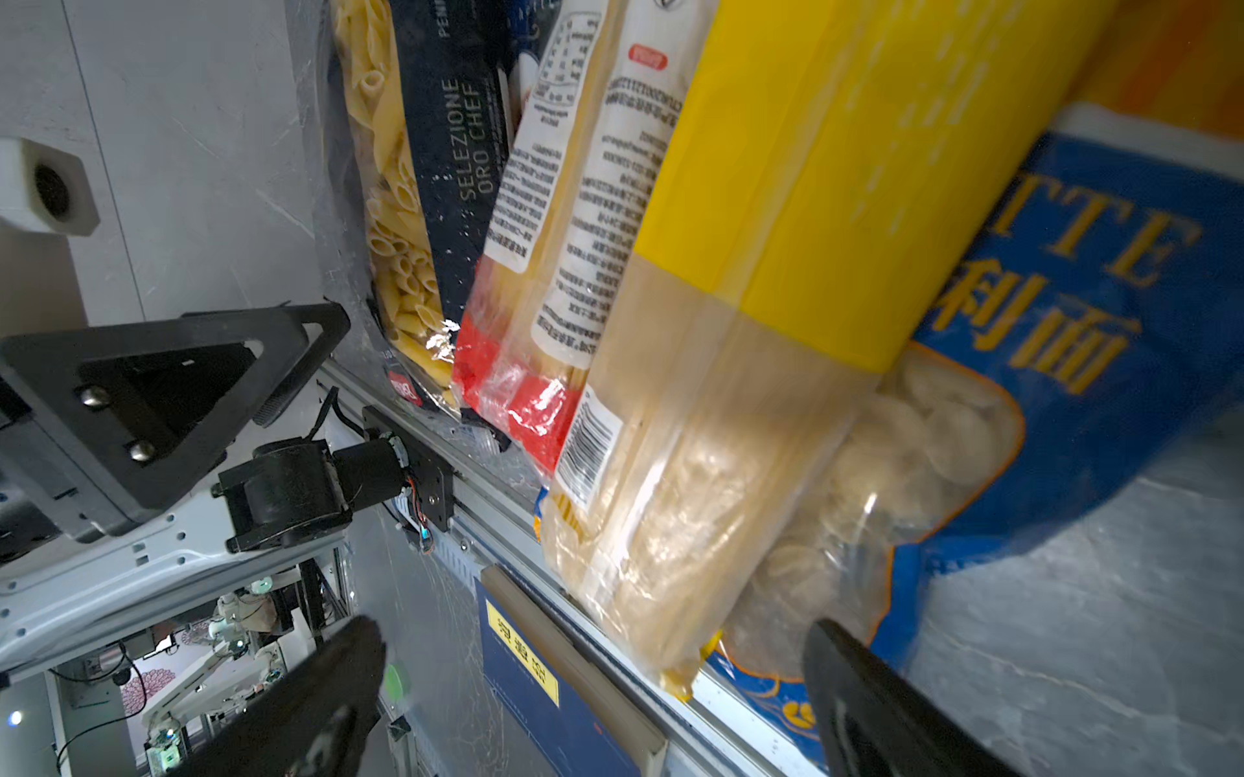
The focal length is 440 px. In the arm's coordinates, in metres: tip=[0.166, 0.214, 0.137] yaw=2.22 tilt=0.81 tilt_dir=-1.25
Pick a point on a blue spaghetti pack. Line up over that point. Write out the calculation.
Blue spaghetti pack: at (1077, 349)
Going straight down, the gripper lands at: (706, 543)
Gap right in the image ≈ 0.066 m
Gap up in the image ≈ 0.059 m
Image right, in the arm's axes = (cos(yaw), sin(yaw)) = (cos(2.22), sin(2.22)) = (-0.605, 0.797)
Image up, in the arm's axes = (-sin(yaw), cos(yaw)) = (-0.797, -0.605)
Move = gap right * image right + gap up * image up = 0.066 * (-0.605, 0.797) + 0.059 * (-0.797, -0.605) = (-0.087, 0.017) m
Target = tip + move = (0.166, 0.214) + (-0.087, 0.017) = (0.079, 0.231) m
Length of the move = sqrt((-0.087)^2 + 0.017^2) = 0.089 m
Lined up before the move (within 0.02 m)? 0.089 >= 0.02, so no
